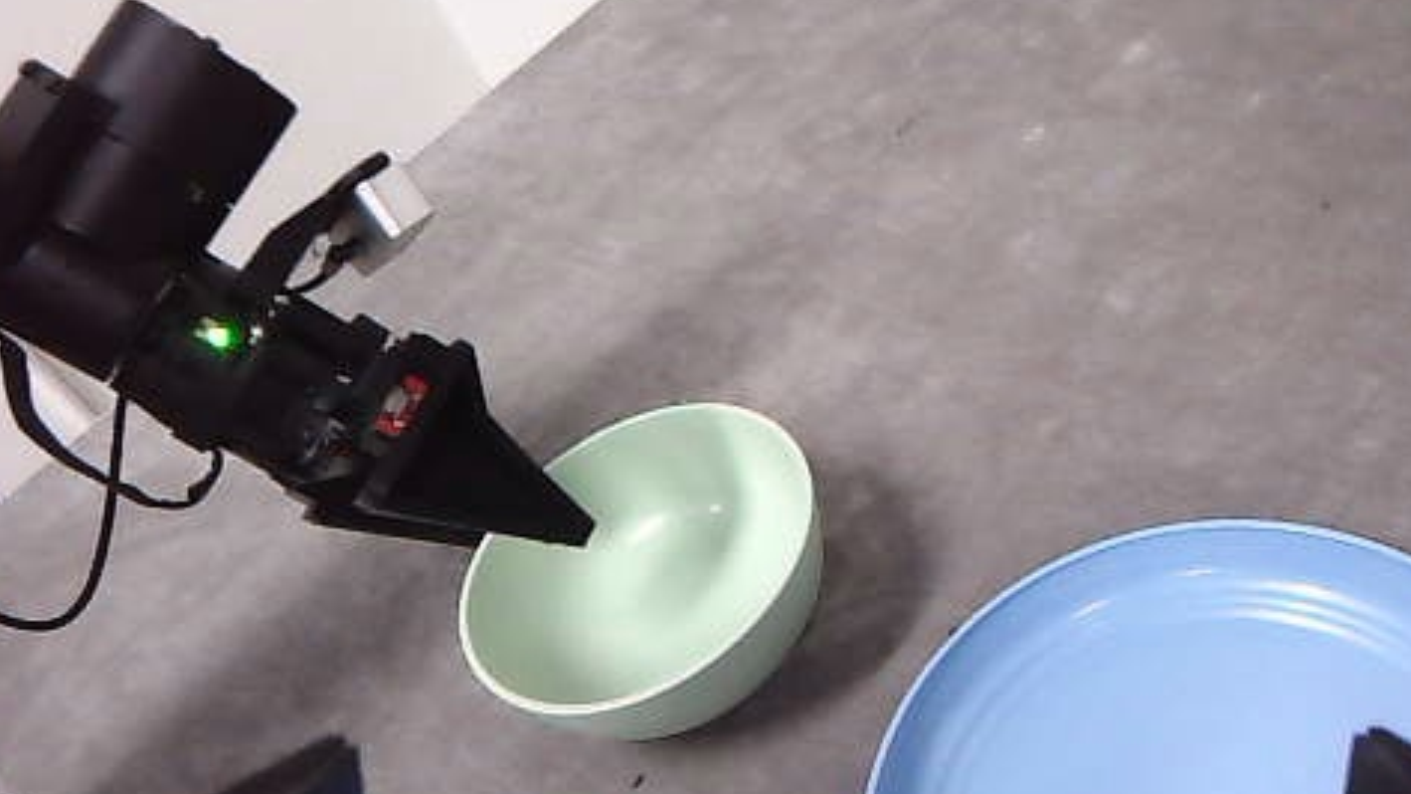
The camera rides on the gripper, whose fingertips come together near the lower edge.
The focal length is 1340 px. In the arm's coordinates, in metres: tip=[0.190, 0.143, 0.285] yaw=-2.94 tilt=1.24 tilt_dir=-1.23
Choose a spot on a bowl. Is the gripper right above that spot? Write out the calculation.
Bowl: at (666, 562)
Where the gripper would land: below the picture
Offset right in the picture ≈ -0.169 m
Offset up in the picture ≈ 0.292 m
Picture right, in the arm's axes = (cos(yaw), sin(yaw)) = (cos(-2.94), sin(-2.94)) = (-0.980, -0.200)
Picture up, in the arm's axes = (-sin(yaw), cos(yaw)) = (0.200, -0.980)
Move = offset right * picture right + offset up * picture up = -0.169 * (-0.980, -0.200) + 0.292 * (0.200, -0.980) = (0.224, -0.252) m
New position = tip + move = (0.190, 0.143) + (0.224, -0.252) = (0.414, -0.109) m
Distance to move = sqrt(0.224^2 + (-0.252)^2) = 0.337 m
Lined up (within 0.02 m)? 0.337 >= 0.02, so no
